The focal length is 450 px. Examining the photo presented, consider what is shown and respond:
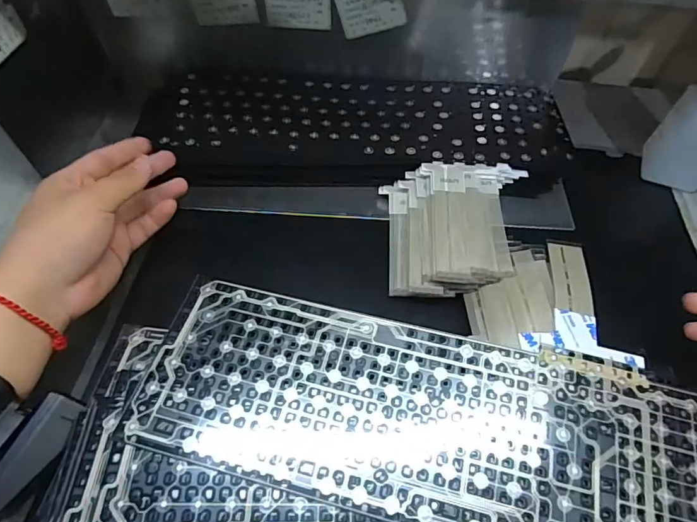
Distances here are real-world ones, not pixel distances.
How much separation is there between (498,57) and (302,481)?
44.7 centimetres

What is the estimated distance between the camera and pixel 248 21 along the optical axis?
43.7 cm

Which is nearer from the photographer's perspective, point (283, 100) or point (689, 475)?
point (689, 475)

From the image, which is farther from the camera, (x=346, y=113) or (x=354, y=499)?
(x=346, y=113)

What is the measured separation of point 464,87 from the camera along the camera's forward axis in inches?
18.57

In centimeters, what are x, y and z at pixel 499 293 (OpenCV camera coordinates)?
(11.3, 2.4, 33.2)

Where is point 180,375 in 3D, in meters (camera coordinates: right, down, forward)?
(-0.108, 0.074, 0.289)

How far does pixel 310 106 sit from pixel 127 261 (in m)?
0.228

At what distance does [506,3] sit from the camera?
444 mm

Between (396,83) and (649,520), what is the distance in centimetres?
42.3

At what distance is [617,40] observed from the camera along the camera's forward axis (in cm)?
52.0

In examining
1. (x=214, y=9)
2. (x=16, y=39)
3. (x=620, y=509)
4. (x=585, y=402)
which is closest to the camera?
(x=620, y=509)

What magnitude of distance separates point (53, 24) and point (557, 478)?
0.525 m

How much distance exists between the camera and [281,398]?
28.1 centimetres

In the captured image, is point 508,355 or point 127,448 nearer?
point 127,448

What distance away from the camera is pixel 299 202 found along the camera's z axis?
42.2cm

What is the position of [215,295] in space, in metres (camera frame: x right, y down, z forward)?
(-0.096, 0.025, 0.324)

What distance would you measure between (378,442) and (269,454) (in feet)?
0.214

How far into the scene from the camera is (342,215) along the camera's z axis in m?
0.412

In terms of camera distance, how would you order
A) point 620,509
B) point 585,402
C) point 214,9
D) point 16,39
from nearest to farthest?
point 620,509, point 585,402, point 16,39, point 214,9

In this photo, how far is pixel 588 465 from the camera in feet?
0.845

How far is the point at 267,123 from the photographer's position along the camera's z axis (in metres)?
0.432

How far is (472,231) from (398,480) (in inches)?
7.72
